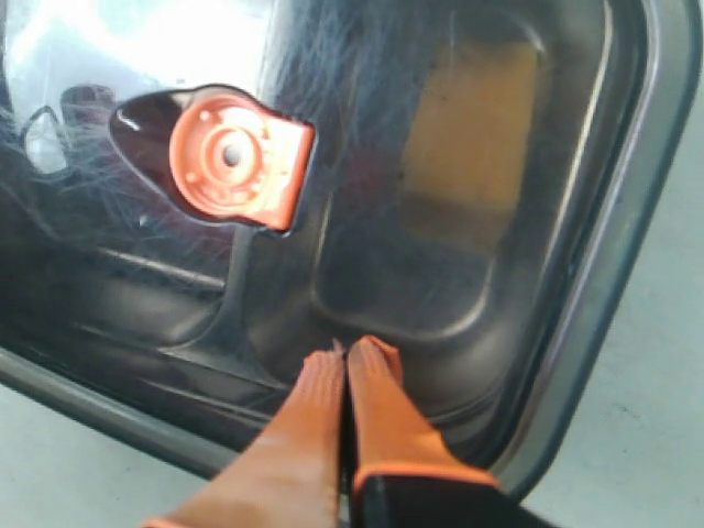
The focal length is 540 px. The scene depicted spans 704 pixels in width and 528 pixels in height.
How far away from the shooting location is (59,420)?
0.231 m

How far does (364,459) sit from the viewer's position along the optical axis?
2.93 inches

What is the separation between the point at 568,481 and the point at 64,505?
0.676 ft

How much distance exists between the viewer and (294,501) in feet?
0.207

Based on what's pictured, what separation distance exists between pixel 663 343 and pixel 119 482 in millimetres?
215

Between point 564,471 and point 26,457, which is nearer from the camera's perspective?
point 564,471

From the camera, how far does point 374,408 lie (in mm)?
88

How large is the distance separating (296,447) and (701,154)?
0.159 meters

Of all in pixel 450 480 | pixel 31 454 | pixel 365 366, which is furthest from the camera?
pixel 31 454

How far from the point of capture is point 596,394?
18.3 centimetres

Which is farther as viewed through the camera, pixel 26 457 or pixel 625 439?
pixel 26 457

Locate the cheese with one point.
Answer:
(473, 144)

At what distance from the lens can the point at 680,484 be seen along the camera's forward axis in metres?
0.181

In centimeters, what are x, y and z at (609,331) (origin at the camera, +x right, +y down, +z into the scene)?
(8.6, 3.0, 18.0)

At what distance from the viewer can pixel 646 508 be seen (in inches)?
7.23

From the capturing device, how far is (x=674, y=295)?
0.575 feet

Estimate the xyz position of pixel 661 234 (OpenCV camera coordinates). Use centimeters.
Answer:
(9.9, -0.2, 17.4)
